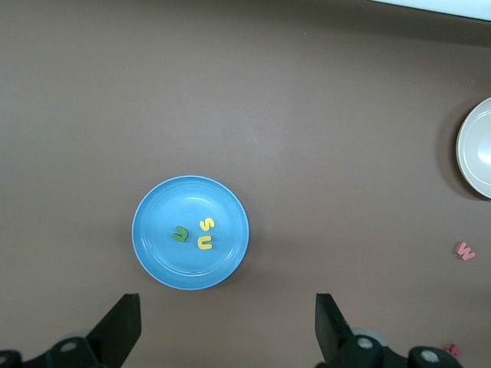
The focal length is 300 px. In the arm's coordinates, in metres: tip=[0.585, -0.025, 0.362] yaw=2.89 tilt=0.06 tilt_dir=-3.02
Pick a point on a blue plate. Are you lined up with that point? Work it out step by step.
Blue plate: pixel (182, 201)
Where the gripper would land: (231, 209)
Offset right in the image ≈ -0.086 m
Offset up in the image ≈ 0.015 m
Image right, in the arm's axes = (cos(yaw), sin(yaw)) = (cos(2.89), sin(2.89)) = (-0.969, 0.249)
Image up, in the arm's axes = (-sin(yaw), cos(yaw)) = (-0.249, -0.969)
Move = offset right × image right + offset up × image up = -0.086 × (-0.969, 0.249) + 0.015 × (-0.249, -0.969) = (0.080, -0.036) m
Goal = tip + move = (0.585, -0.025) + (0.080, -0.036) = (0.665, -0.061) m
Length of the move = √(0.080² + (-0.036)²) = 0.088 m
Lined up (within 0.02 m)? 0.088 ≥ 0.02, so no
